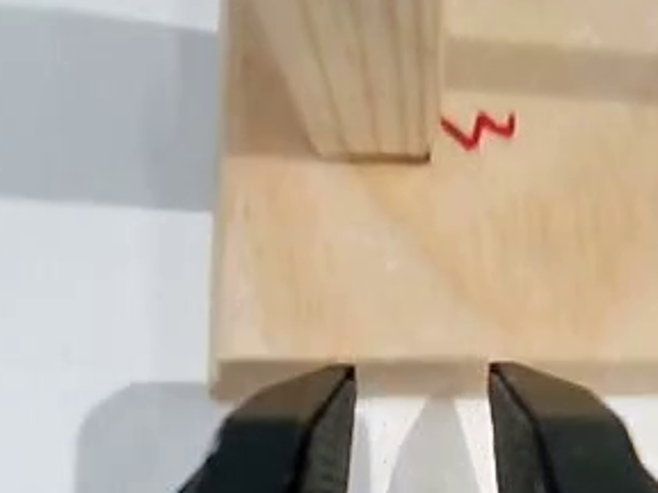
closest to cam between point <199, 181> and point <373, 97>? Point <373, 97>
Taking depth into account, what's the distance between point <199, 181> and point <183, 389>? Approximately 4.1 cm
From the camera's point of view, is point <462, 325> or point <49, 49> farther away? Point <49, 49>
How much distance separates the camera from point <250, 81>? Approximately 12.5 cm
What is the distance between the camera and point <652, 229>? Approximately 11.8 cm
